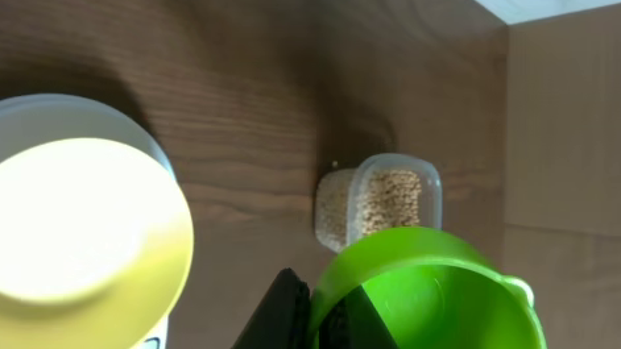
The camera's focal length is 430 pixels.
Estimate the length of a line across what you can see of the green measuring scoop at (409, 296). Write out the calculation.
Actual size ~ 4.7 cm
Edges: (328, 267), (545, 345)
Size in pixels = sqrt((545 - 328)**2 + (345 - 267)**2) = 231 px
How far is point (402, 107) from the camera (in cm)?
58.2
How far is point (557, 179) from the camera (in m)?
0.809
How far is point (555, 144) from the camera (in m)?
0.815
